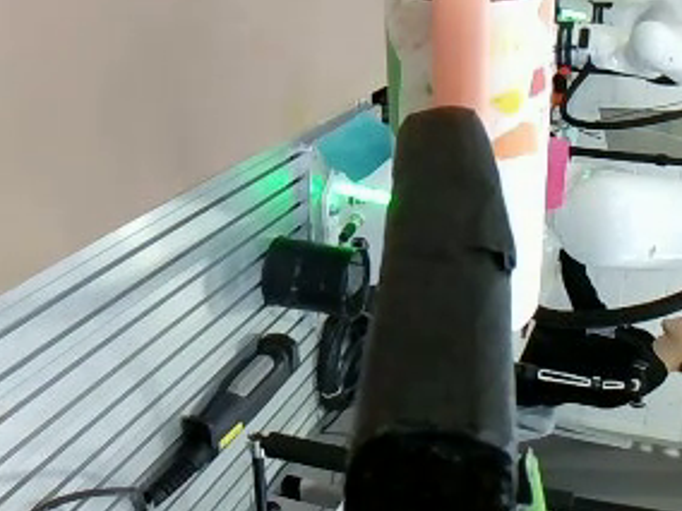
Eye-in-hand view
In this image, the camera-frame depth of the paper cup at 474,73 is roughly 17.3 cm.
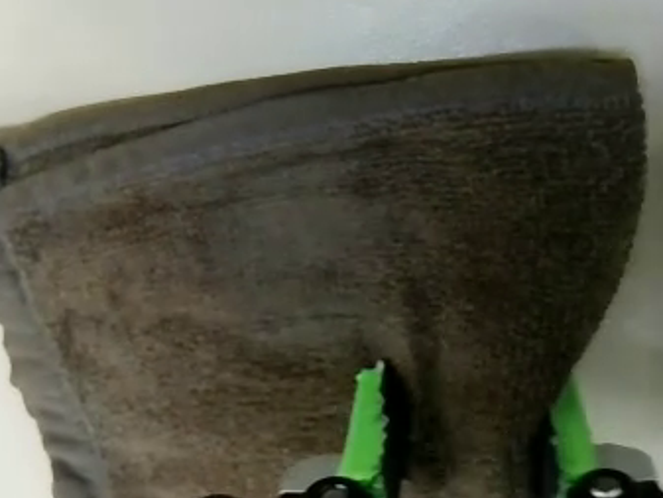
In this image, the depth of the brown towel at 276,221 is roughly 14.1 cm.
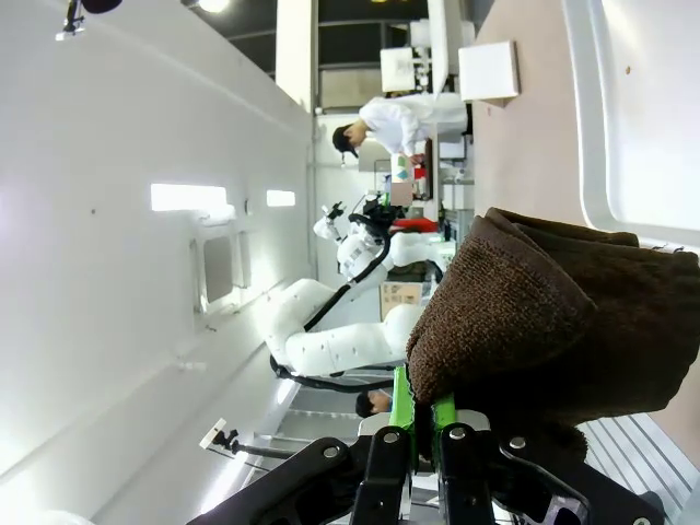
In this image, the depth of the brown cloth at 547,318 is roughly 10.4 cm.
